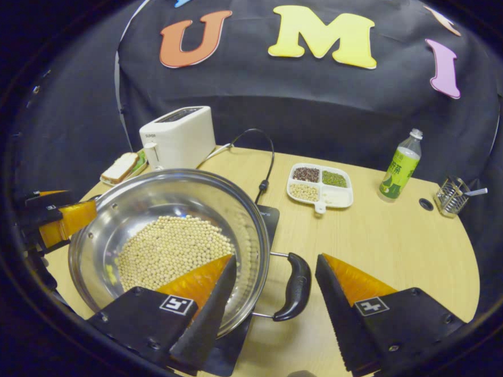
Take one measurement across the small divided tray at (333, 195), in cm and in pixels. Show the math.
Physical size ≈ 16.1 cm
Edge pixels: (287, 183), (353, 195)
Size in the image = √((353 - 287)² + (195 - 183)²) = 67 px
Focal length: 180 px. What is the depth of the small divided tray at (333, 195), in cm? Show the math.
Distance = focal length · physical size / size in the image = 180 · 16.1 / 67 = 43.3 cm
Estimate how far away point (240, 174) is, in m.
0.458
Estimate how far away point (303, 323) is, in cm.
18.1
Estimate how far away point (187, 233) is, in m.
0.225
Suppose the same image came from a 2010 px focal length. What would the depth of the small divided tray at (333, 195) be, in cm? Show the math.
Distance = focal length · physical size / size in the image = 2010 · 16.1 / 67 = 483.0 cm
